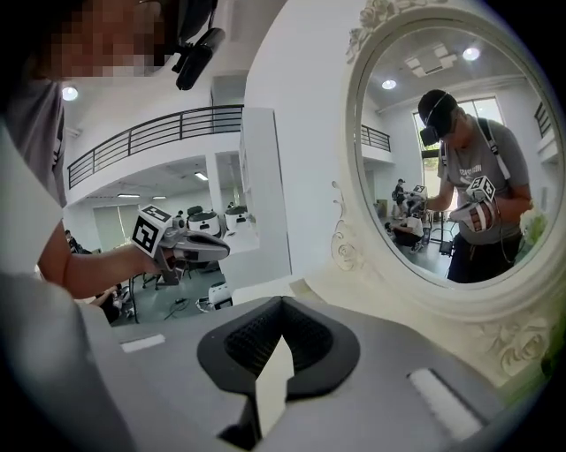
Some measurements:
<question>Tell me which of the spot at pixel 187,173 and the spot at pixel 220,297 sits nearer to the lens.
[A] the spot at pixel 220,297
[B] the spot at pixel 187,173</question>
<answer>A</answer>
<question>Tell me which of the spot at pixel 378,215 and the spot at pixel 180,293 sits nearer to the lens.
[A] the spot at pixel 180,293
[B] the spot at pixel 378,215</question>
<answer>B</answer>
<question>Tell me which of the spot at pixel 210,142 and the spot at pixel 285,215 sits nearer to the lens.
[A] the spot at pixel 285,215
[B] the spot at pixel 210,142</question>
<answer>A</answer>
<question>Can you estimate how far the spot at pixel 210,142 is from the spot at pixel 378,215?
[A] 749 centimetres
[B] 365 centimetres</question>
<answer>B</answer>
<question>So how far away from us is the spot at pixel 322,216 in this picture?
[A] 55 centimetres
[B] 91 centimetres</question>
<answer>A</answer>
